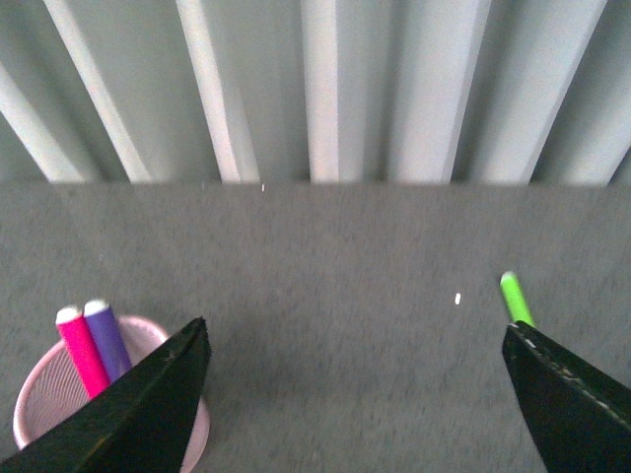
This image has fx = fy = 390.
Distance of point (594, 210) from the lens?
Looks like 45.9 centimetres.
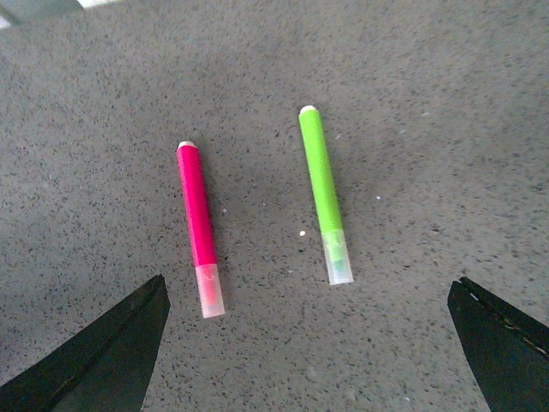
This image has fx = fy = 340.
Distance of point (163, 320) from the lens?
Looks like 9.7 centimetres.
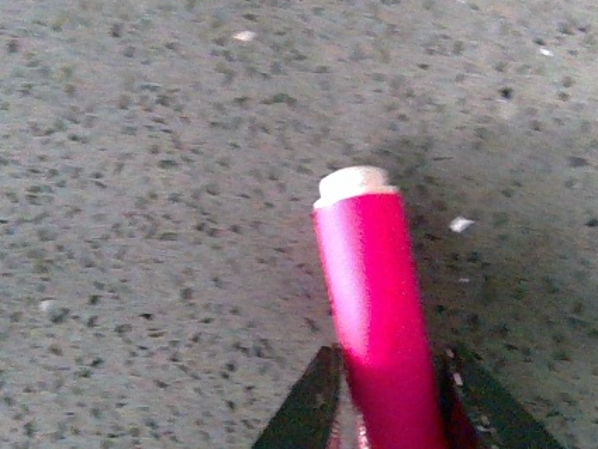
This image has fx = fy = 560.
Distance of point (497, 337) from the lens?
Looks like 10.1 centimetres.
